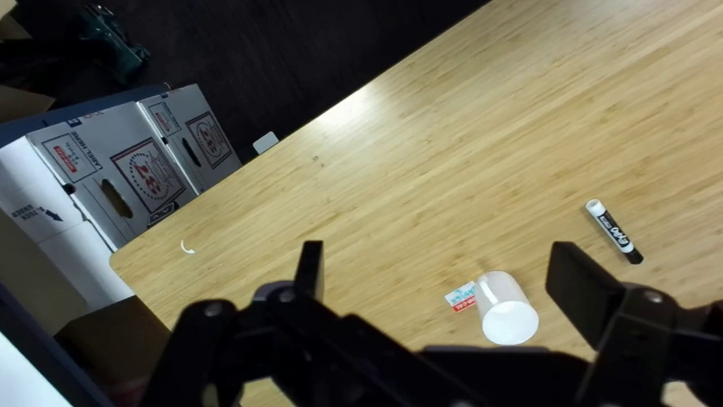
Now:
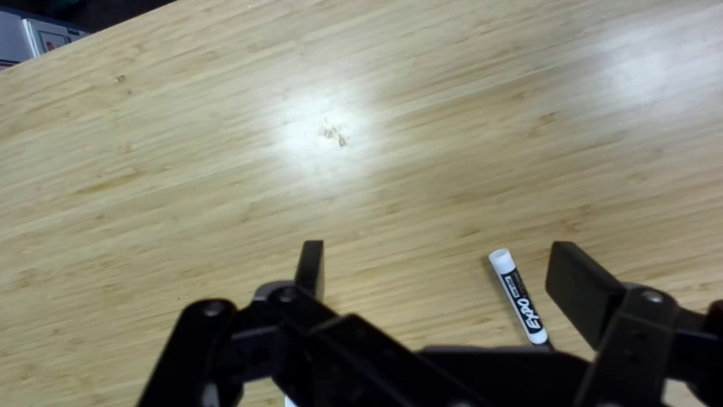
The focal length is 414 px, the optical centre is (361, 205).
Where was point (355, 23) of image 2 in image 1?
[468, 81]
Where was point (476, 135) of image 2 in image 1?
[564, 132]
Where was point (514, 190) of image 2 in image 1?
[596, 160]
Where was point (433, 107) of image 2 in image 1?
[531, 121]
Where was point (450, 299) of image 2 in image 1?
[563, 239]
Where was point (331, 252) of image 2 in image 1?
[478, 230]
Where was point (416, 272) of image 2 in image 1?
[537, 228]
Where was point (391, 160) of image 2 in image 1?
[508, 162]
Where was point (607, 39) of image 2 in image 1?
[645, 48]
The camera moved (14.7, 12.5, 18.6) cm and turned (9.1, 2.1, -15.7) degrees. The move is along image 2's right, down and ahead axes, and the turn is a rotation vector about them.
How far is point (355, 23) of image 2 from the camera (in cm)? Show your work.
Same point in image 1: (468, 81)
Lens distortion: small
Corrected for the turn = (468, 81) rotated by (-9.1, -2.1, 15.7) degrees = (469, 180)
Shift in y = 180 - 23 = 157 px
Pixels from centre = 180 - 205 = -25 px
Depth = (focal length * move down - pixels from centre * move ahead) / shift = (414 * 12.5 - (-25) * 18.6) / 157 = (5175 - (-465)) / 157 = 5640 / 157 = 35.9 cm
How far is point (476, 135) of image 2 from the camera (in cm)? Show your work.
Same point in image 1: (564, 132)
Lens distortion: small
Corrected for the turn = (564, 132) rotated by (-9.1, -2.1, 15.7) degrees = (548, 252)
Shift in y = 252 - 135 = 117 px
Pixels from centre = 252 - 205 = 47 px
Depth = (focal length * move down - pixels from centre * move ahead) / shift = (414 * 12.5 - 47 * 18.6) / 117 = (5175 - 874.2) / 117 = 4300.8 / 117 = 36.8 cm
